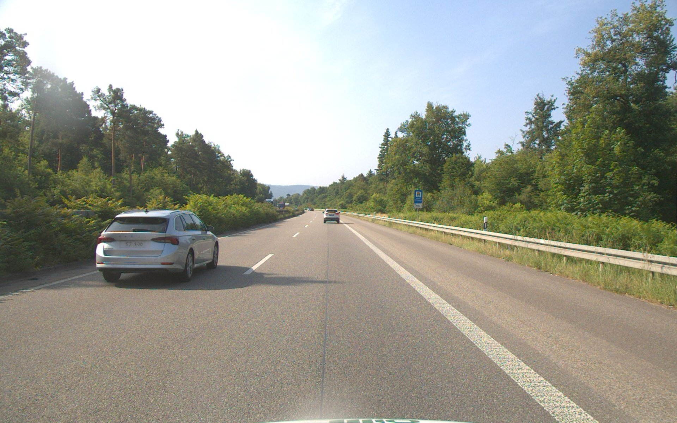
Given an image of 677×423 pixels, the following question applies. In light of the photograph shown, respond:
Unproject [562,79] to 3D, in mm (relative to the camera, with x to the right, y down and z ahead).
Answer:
(19158, -10702, 49840)

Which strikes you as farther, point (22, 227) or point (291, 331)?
point (22, 227)

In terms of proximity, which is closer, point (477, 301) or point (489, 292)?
point (477, 301)

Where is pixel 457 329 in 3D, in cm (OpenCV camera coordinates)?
(148, 150, 739)

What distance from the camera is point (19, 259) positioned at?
12.2m

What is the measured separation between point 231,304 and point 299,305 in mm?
1090

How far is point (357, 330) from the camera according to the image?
24.0ft

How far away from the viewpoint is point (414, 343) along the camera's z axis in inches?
257

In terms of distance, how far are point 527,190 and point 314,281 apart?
66.4m

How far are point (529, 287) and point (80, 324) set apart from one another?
8.19 m

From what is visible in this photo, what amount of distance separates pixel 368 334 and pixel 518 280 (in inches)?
259

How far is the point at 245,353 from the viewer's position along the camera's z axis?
602 centimetres

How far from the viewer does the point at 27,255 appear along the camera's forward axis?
1248cm

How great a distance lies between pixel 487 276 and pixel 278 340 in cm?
773

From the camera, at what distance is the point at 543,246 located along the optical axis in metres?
16.3

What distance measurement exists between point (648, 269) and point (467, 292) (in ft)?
11.0

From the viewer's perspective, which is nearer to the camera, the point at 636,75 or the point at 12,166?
the point at 636,75

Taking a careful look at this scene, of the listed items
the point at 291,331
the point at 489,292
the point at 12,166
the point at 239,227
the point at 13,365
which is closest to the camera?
the point at 13,365

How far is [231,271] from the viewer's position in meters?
13.9

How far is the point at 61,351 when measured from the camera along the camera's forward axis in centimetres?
606

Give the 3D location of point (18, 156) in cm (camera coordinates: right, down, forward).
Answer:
(-4424, -665, 7729)

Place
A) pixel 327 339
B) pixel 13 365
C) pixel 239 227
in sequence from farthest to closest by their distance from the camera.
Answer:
pixel 239 227
pixel 327 339
pixel 13 365

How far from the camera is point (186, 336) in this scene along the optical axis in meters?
6.85
